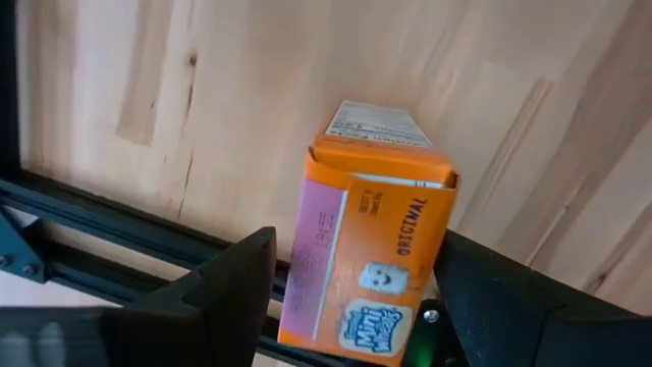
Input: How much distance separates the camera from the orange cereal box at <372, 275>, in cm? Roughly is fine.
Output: 9 cm
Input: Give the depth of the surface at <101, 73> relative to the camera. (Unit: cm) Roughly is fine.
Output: 21 cm
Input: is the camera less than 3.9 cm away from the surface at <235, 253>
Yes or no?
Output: no
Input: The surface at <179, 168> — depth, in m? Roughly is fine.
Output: 0.22 m
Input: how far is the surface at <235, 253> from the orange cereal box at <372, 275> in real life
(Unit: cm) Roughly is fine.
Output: 4 cm
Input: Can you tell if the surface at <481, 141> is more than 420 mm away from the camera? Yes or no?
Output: no
